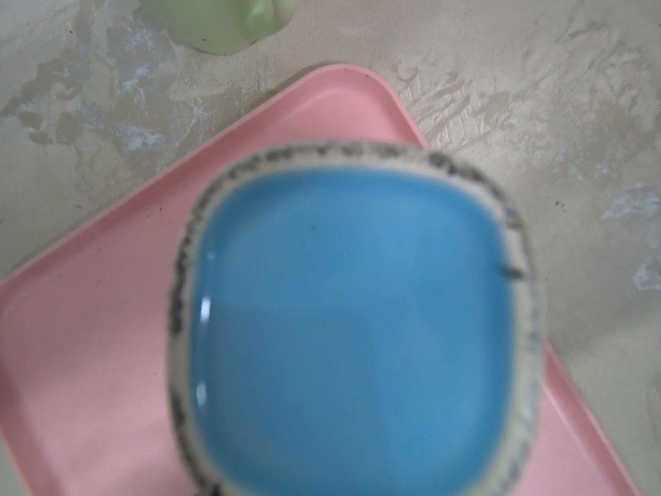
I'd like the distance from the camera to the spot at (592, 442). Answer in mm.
148
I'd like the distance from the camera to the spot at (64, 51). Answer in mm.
163
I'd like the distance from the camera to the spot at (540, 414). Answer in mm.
152
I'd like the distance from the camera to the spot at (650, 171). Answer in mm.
156
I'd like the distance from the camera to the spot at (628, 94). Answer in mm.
157
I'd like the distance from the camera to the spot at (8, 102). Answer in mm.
163
